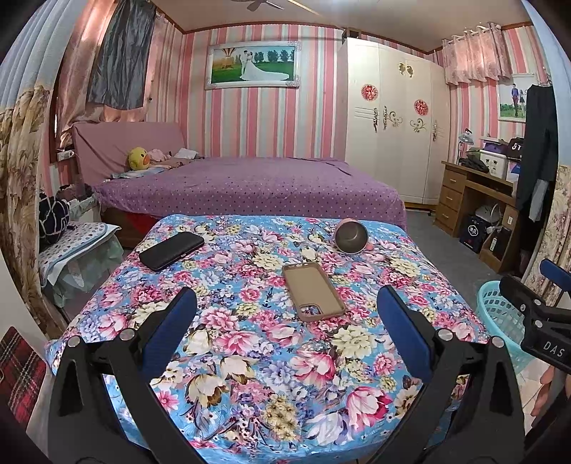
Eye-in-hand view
A straight line from the floral table at pixel (249, 374) to the point at (318, 114) would be 3.11 m long.
The distance separating the point at (254, 132) and the point at (266, 50) is roughly 1.26 m.
The front-to-back separation from the point at (353, 57) back to the point at (431, 209) is 0.66 m.
The distance between the lens and the floral table at pixel (249, 374) is 0.21 m.
Measured in 3D, the distance from the point at (145, 147) to the point at (353, 57) is 2.55 m.
The depth of the point at (266, 50) is 2.35 m.
The distance between the lens and the point at (254, 132) is 2.84 m.
Along the camera's viewing axis, the point at (145, 147) is 1.89 m out.
